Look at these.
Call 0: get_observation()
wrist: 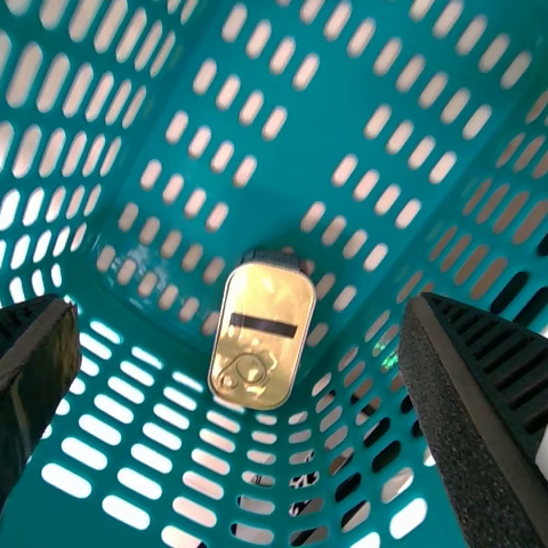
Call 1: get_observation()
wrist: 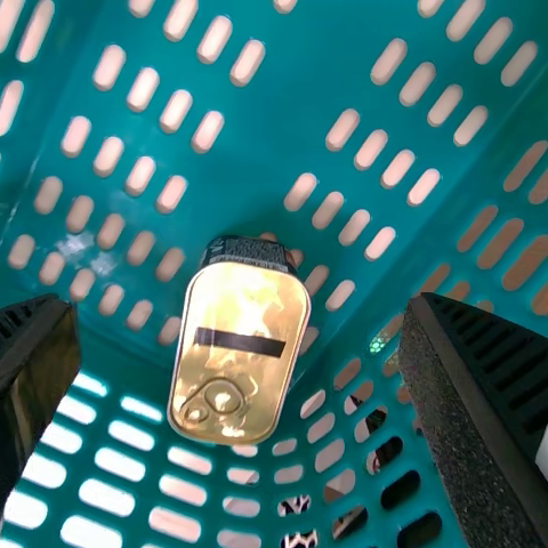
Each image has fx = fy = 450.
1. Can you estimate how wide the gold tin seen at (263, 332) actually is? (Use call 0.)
~2 in
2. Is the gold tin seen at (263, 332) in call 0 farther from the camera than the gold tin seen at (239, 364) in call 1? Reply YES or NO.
YES
